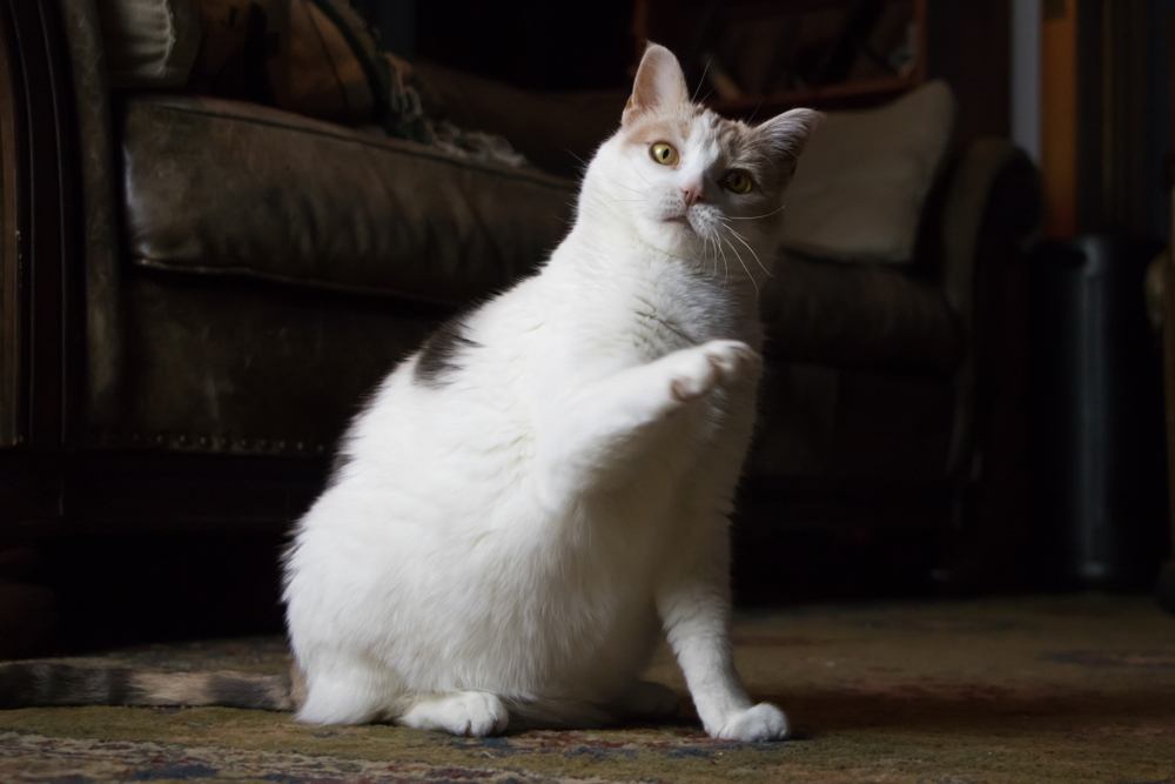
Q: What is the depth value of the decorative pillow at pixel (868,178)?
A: 2.696 m
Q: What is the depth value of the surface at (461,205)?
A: 1.970 m
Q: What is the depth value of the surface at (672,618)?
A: 1.414 m
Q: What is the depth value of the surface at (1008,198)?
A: 2.707 m
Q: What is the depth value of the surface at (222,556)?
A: 2.191 m
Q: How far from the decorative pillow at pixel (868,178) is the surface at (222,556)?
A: 1.020 m
